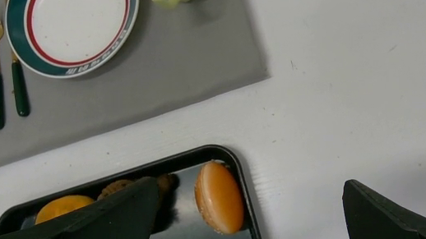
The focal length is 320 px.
Input: Estimate the actual length of the glazed bun at [220, 196].
1. 0.160 meters
2. 0.311 meters
3. 0.082 meters
Output: 3
Input: narrower than 0.04 meters, the glazed bun at [220, 196]?
1. Yes
2. No
Output: 2
Input: From the camera, how far is the glazed bun at [220, 196]?
1. 0.169 meters
2. 0.731 meters
3. 0.082 meters
4. 0.352 meters
Output: 4
